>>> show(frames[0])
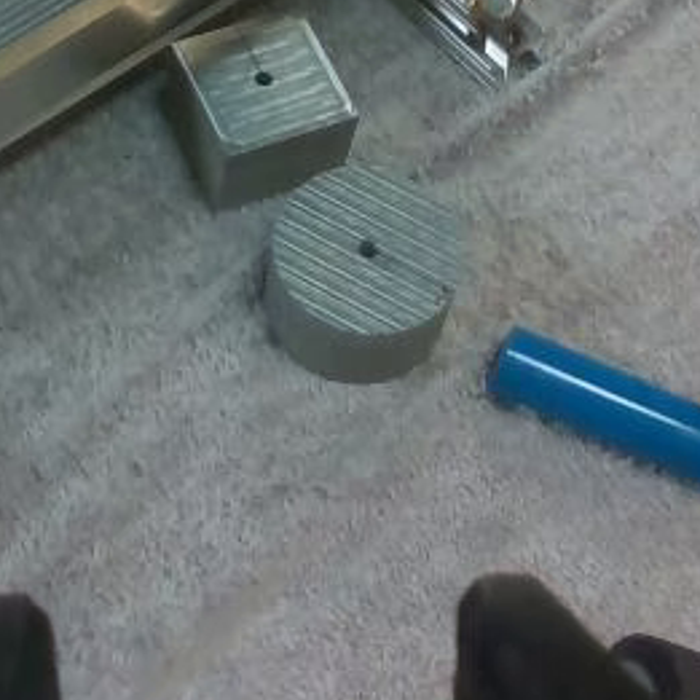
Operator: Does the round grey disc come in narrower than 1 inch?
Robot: No
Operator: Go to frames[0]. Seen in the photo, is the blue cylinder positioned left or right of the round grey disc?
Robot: Right
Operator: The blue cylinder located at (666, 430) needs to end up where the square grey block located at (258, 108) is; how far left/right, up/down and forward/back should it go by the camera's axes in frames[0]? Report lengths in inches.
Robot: 4 inches to the left, 3 inches up, 1 inch forward
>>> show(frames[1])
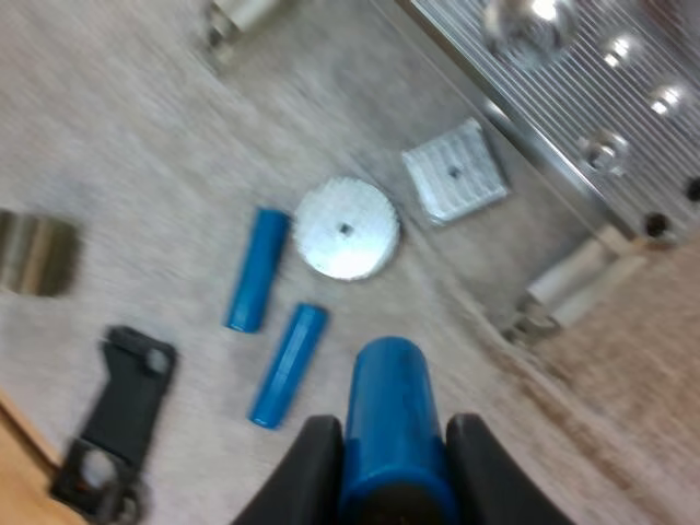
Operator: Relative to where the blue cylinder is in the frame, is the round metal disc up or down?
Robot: Up
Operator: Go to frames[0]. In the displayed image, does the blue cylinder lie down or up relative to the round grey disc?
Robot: Down
